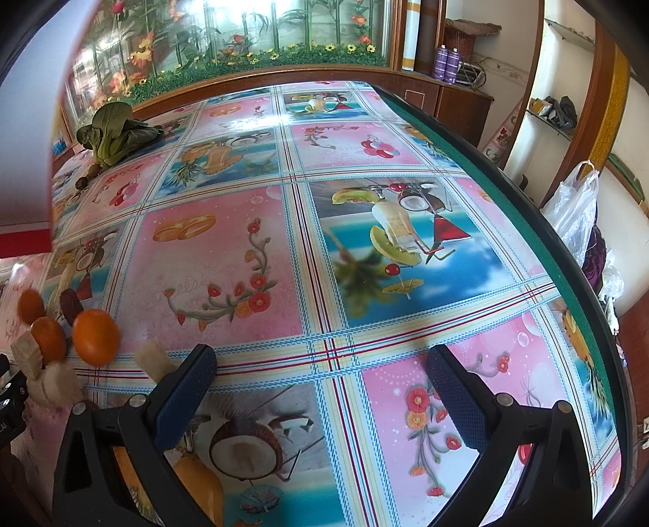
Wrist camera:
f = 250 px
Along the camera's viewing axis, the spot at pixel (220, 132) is 11.1 inches out.
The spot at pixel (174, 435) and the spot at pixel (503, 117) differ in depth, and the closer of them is the spot at pixel (174, 435).
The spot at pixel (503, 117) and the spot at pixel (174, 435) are 65.9 inches apart.
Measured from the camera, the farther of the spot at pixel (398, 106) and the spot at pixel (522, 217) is the spot at pixel (398, 106).
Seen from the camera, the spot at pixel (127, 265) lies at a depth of 5.7 inches.
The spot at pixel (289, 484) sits 3.0 inches from the camera.
